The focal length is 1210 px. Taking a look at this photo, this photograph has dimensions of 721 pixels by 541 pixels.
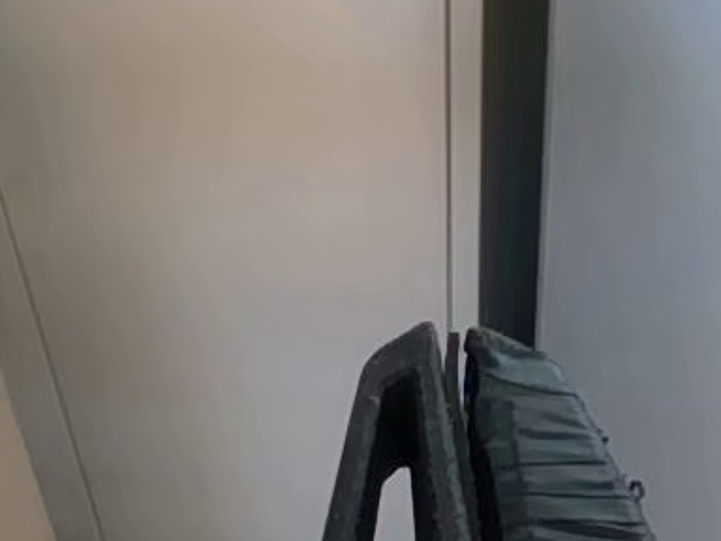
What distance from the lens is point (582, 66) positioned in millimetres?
566

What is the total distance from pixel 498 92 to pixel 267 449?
0.340 metres

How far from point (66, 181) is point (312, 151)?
6.84 inches

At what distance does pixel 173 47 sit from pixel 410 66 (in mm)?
139

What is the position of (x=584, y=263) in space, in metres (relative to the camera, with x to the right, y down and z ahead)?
(0.113, -0.002, 0.621)

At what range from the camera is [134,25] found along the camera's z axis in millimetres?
710

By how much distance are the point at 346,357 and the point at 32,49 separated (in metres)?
0.276

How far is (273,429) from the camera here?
2.850 feet

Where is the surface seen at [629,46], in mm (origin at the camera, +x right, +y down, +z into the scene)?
(119, -99, 554)

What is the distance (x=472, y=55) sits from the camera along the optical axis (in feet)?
2.186

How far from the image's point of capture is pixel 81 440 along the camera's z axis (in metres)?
0.936

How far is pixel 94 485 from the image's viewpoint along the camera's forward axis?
96.3 centimetres

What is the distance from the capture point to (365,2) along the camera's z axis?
0.665 metres

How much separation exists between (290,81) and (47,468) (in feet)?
1.413

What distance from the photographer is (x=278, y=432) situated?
870 millimetres

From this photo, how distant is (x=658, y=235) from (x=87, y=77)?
35.3 centimetres

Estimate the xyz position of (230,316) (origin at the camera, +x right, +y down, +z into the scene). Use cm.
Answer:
(-9.0, 3.3, 81.6)

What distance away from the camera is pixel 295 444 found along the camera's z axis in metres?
0.873
